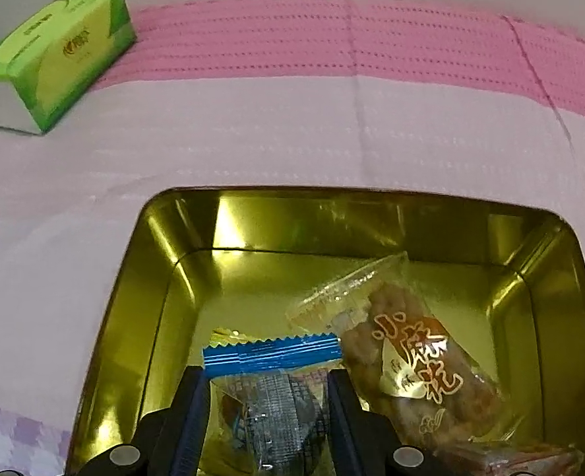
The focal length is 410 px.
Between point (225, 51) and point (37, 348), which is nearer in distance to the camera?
point (37, 348)

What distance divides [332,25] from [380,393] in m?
0.303

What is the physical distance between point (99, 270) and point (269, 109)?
5.76 inches

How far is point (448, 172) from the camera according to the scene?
8.69 inches

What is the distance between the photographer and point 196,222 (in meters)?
0.172

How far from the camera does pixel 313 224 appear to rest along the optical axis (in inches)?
6.69

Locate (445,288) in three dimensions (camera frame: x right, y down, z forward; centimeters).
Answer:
(7.2, 2.2, 17.9)

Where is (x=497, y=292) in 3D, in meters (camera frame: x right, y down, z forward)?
(0.099, 0.024, 0.177)

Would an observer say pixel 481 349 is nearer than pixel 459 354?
No

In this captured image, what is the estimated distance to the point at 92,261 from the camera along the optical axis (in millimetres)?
200

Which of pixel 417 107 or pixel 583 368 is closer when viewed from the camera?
pixel 583 368

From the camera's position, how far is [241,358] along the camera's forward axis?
0.128 m

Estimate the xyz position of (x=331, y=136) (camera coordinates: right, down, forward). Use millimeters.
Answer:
(24, -62, 240)

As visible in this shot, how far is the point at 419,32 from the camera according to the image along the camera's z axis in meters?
0.312

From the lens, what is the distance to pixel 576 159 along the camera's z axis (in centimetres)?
22.7

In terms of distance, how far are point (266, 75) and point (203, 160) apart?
0.093 m

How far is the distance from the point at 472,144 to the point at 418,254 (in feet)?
0.330

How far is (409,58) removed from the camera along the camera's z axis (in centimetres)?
28.9

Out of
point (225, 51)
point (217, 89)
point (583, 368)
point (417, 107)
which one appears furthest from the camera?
point (225, 51)

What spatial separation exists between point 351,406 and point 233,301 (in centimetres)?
9.8

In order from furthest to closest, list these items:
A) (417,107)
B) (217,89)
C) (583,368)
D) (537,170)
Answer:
(217,89)
(417,107)
(537,170)
(583,368)

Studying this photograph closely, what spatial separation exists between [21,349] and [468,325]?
0.728 ft

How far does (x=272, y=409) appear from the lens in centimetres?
10.8
